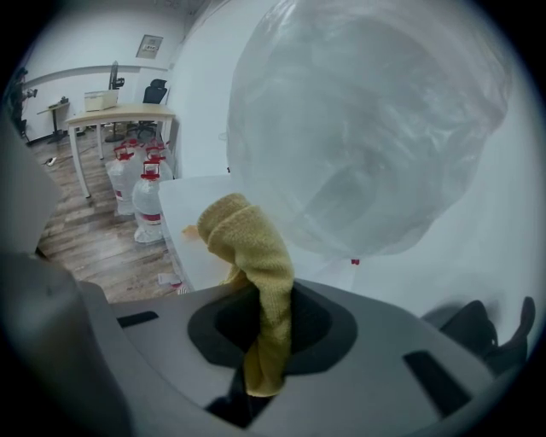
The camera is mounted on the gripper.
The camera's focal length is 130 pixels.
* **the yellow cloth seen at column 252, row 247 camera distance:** 8.2 centimeters
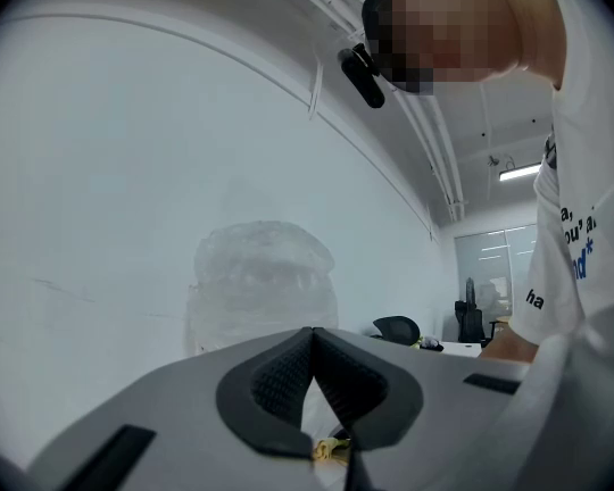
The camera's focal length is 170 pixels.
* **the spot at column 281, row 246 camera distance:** 24.0 centimeters
